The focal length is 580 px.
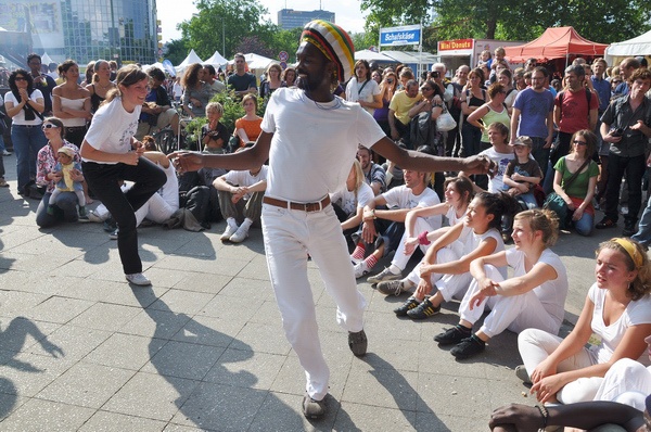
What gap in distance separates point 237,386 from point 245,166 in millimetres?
1359

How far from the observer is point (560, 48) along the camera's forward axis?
22141mm

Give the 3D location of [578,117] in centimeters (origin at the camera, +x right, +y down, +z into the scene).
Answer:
(340, -132, 771)

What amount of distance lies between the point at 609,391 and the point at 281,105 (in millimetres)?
2218

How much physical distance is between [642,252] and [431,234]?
7.12 feet

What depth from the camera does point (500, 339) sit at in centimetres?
427

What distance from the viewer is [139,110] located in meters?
5.13

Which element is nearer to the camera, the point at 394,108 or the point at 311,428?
the point at 311,428

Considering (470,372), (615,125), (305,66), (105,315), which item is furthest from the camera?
(615,125)

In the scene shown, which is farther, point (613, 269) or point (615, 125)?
point (615, 125)

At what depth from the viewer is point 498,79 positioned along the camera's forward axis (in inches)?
369

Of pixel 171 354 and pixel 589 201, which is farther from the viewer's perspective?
pixel 589 201

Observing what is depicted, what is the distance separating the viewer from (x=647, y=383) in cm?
277

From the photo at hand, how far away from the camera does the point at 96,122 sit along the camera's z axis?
188 inches

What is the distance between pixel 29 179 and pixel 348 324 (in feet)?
22.9

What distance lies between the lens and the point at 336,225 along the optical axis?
3.35 meters

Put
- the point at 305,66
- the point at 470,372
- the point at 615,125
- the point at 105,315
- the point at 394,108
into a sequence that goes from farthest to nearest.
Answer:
the point at 394,108 > the point at 615,125 > the point at 105,315 > the point at 470,372 > the point at 305,66

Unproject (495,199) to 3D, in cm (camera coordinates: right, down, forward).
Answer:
(134, -13, 455)

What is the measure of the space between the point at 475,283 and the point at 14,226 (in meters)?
5.82

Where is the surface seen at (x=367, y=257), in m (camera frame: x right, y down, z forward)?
(0.43, 0.43, 5.86)

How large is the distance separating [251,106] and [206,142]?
96cm

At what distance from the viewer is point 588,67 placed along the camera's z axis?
959 cm

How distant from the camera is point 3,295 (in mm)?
4930
